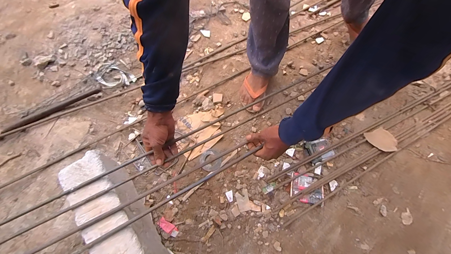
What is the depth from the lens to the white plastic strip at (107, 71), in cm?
80.9
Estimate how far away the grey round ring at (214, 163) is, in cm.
68.1
